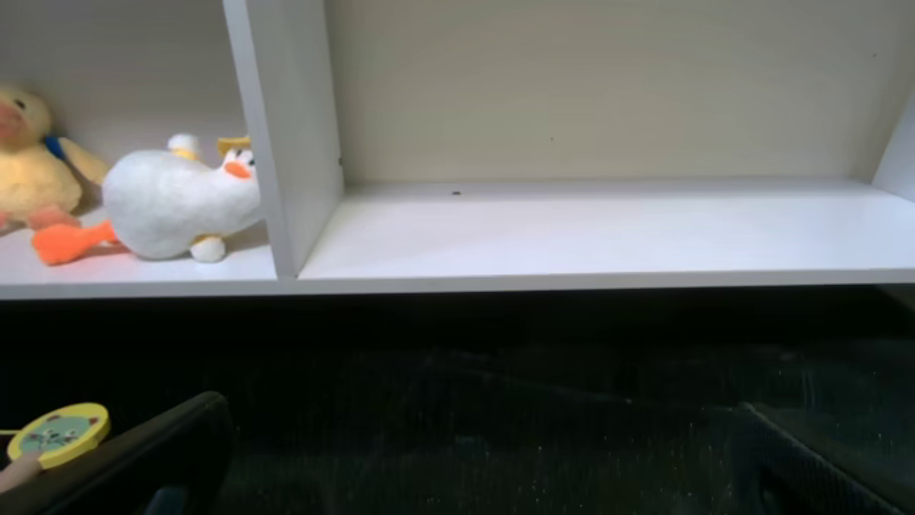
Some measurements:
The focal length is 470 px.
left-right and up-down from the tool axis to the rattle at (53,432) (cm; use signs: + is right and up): -25.9, -16.3
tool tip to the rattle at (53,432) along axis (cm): 13.2
